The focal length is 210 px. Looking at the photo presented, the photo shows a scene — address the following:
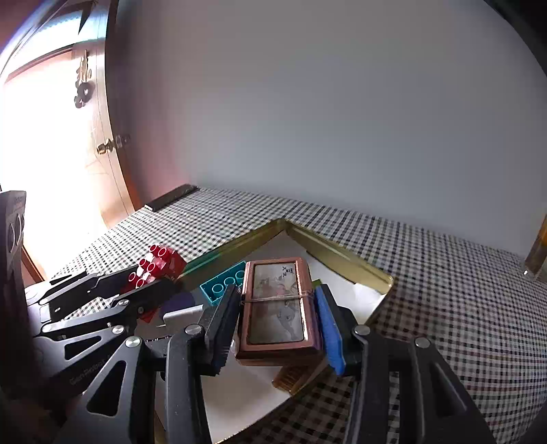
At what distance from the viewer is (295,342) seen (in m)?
0.089

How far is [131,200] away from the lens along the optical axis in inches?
29.95

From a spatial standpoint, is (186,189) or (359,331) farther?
(186,189)

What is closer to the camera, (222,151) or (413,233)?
(413,233)

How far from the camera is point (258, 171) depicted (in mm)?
510

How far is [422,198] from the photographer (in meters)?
0.344

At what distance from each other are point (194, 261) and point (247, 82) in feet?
1.333

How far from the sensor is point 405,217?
0.381m

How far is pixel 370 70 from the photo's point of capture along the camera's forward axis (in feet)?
0.867

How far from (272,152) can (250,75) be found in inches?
7.71

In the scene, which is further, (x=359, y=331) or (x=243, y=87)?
(x=243, y=87)

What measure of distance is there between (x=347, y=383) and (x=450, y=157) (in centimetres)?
39.8

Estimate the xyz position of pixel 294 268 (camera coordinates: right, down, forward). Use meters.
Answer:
(0.010, 0.021, 0.130)

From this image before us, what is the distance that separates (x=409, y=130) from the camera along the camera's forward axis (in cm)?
29.3

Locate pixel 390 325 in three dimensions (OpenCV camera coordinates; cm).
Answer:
(13.5, 10.9, 21.0)

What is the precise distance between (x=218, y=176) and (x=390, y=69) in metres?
0.518

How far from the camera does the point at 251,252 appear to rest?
1.023ft

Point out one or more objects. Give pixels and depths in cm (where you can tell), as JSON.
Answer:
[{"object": "teal brick", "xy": [220, 279], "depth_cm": 23.2}, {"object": "wooden door", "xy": [106, 137]}, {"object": "copper-framed flat box", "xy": [277, 306], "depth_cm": 10.8}]
